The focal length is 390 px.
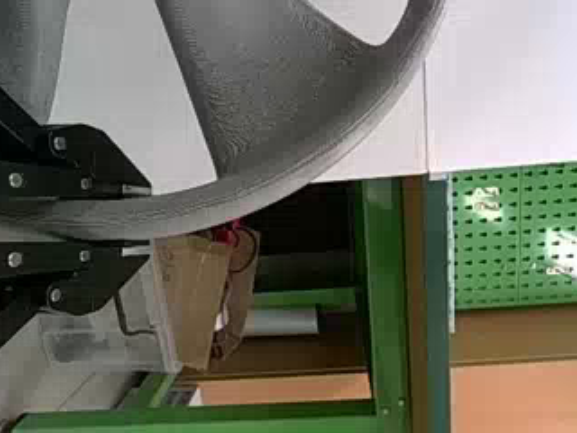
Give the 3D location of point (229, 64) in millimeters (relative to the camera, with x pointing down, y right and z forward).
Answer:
(-61, -23, 156)

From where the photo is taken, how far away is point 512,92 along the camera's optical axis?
1.367 feet

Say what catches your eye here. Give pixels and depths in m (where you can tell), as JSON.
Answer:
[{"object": "gray spoked wheel", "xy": [283, 100], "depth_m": 0.157}, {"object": "clear bin", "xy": [107, 350]}]

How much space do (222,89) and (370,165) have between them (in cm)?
31.5

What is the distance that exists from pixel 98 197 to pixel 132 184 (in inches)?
0.57

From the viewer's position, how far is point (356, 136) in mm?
137

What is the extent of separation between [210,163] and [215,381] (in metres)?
0.839

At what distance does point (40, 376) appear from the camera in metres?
0.829

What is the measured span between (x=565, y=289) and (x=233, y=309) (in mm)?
1147

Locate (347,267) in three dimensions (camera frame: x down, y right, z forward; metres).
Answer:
(0.194, 0.223, 1.464)

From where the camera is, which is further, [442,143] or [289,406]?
[289,406]

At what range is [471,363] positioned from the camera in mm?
1028

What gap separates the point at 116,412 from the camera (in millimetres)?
738

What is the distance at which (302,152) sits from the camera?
133mm

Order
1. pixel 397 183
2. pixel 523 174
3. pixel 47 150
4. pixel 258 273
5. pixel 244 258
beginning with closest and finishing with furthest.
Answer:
1. pixel 47 150
2. pixel 397 183
3. pixel 244 258
4. pixel 523 174
5. pixel 258 273

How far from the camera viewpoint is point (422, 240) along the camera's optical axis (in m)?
0.479

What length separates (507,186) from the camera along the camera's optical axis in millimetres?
1266

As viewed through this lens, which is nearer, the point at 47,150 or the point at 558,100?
the point at 47,150
